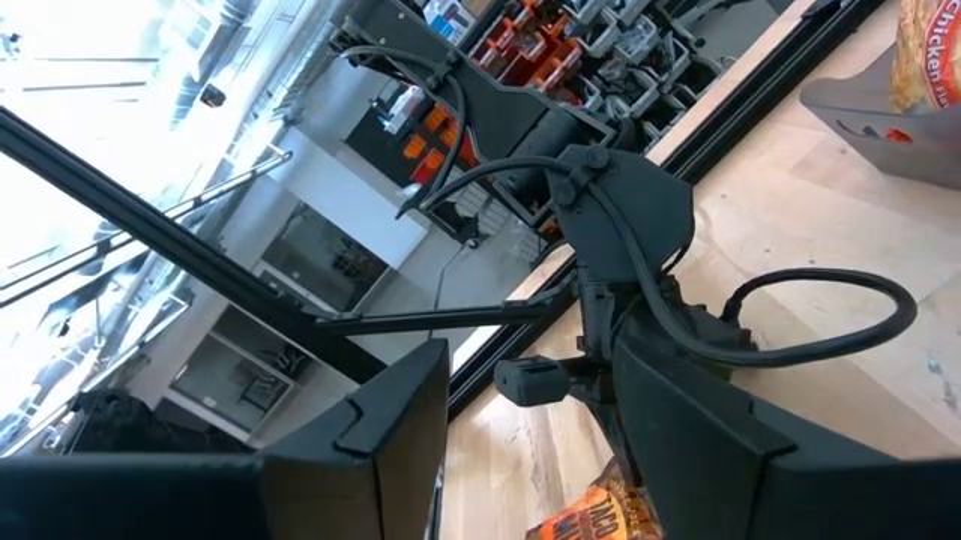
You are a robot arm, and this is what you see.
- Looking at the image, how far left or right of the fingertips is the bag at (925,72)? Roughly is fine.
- 10 in right, roughly.
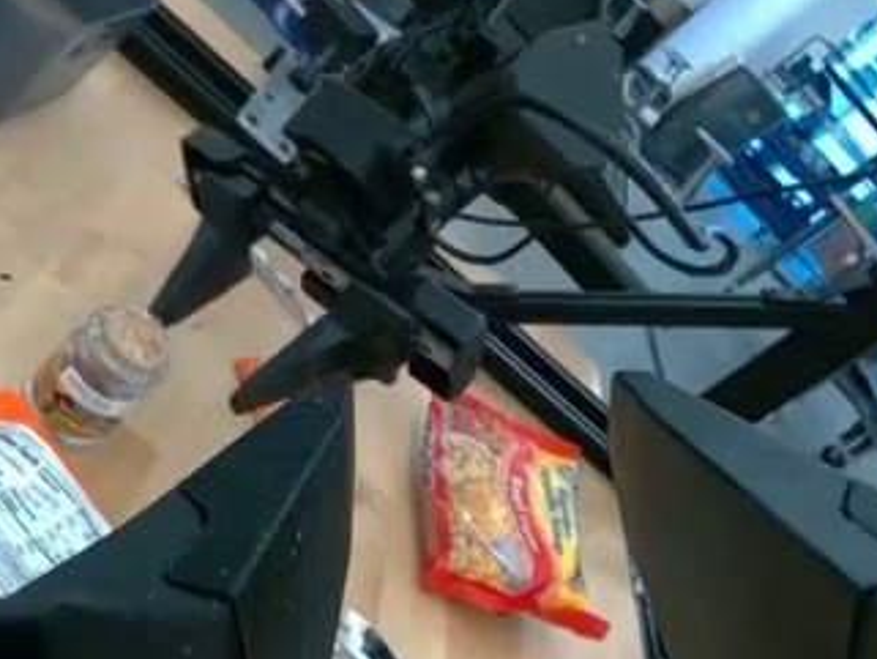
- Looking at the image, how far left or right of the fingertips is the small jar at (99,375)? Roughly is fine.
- 5 in left, roughly.
